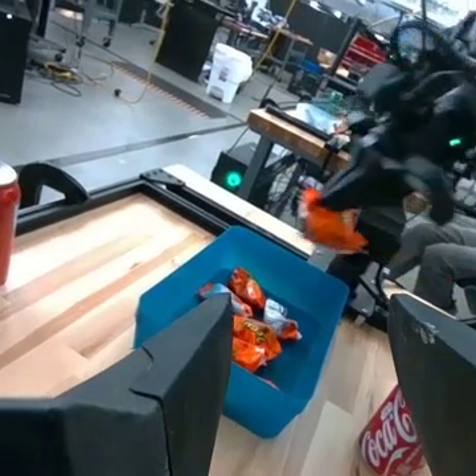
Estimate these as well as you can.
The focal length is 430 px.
Q: The bright orange foil candy packet at pixel (x=331, y=225), left or right of the fingertips, and how much? Answer in a sentence.
A: The lateral offset of the bright orange foil candy packet at pixel (x=331, y=225) from the gripper fingertips is 4.1 cm right.
Q: Which direction and how far sideways to align the fingertips with the blue tray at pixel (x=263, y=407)? Answer in a sentence.
A: Lining my fingers up with the blue tray takes a sideways move of 2.2 cm left.
Q: in gripper-cam coordinates, is the blue tray an up move or a down move? Answer in a sentence.
A: As shown by the wrist cam, the gripper reaches the blue tray in aim by moving down.
Q: Robot, how far forward along the approach axis is the bright orange foil candy packet at pixel (x=331, y=225) from your fingertips? Answer in a sentence.
A: The forward distance from the fingertips along the gripper's axis to the bright orange foil candy packet at pixel (x=331, y=225) is 29.2 cm.
